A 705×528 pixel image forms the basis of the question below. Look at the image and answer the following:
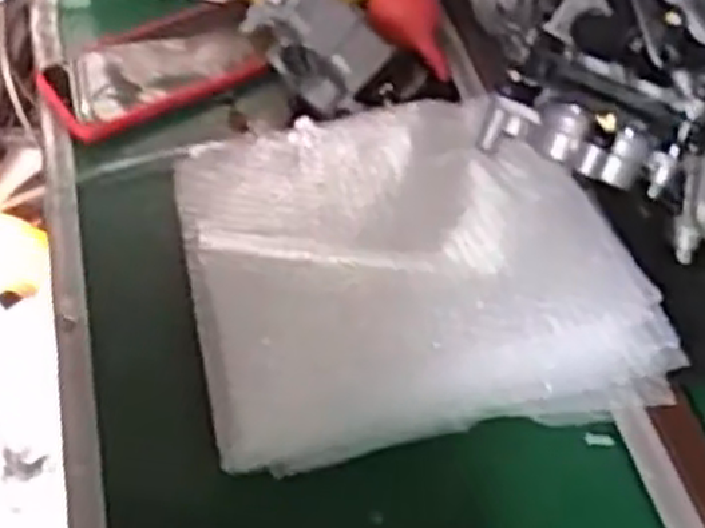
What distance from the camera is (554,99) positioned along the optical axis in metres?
0.60

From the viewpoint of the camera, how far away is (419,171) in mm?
583

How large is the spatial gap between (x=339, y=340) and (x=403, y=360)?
0.106 feet

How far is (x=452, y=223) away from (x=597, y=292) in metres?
0.09

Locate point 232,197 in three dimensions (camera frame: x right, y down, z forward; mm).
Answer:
(-66, -37, 595)

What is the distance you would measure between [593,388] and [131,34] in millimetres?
448

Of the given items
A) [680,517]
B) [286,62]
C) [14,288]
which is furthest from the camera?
[14,288]

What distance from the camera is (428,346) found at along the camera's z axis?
501 mm

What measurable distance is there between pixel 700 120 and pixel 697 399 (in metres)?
0.17

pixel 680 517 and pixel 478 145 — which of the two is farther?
pixel 478 145

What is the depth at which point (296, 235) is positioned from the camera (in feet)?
1.85

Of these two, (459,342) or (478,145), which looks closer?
(459,342)

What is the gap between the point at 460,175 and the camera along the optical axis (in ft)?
1.89

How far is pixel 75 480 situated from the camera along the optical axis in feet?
1.68

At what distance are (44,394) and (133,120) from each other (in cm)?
51.7

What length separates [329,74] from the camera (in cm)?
65.5

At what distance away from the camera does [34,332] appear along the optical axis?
1.19 m

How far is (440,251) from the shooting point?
20.73 inches

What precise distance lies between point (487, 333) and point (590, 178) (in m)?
0.13

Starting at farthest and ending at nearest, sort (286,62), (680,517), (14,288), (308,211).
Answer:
(14,288) > (286,62) > (308,211) > (680,517)

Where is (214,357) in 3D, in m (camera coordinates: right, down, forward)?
(-0.068, 0.046, 0.537)

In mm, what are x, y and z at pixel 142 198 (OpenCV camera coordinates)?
(-127, -40, 662)
